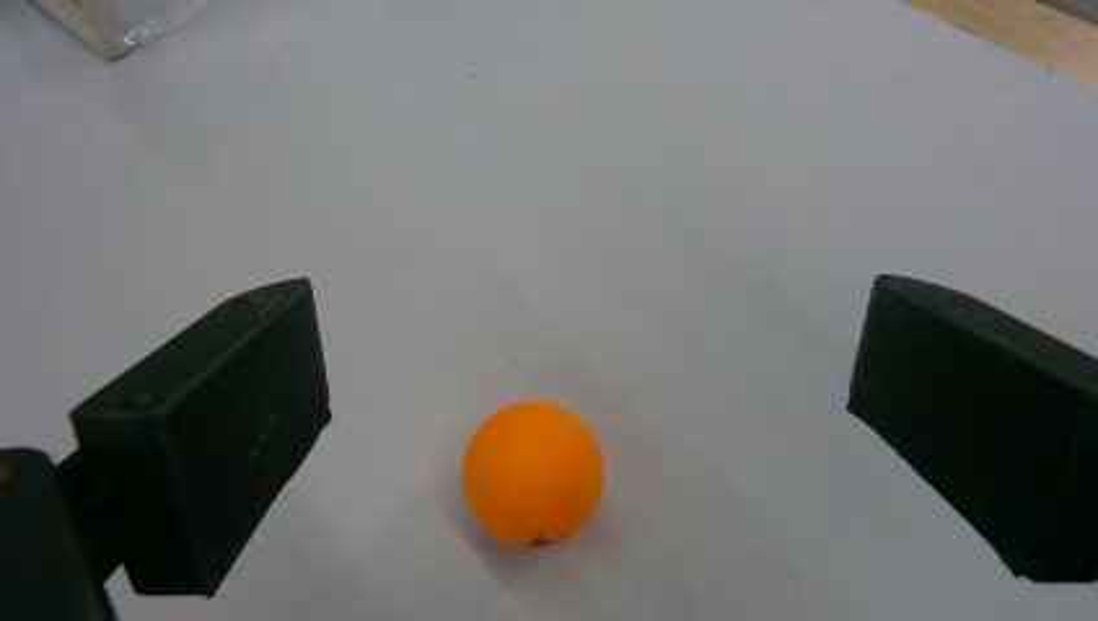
Operator: depth from camera for the orange ball near (x=532, y=472)
Roughly is fine.
Robot: 6 inches
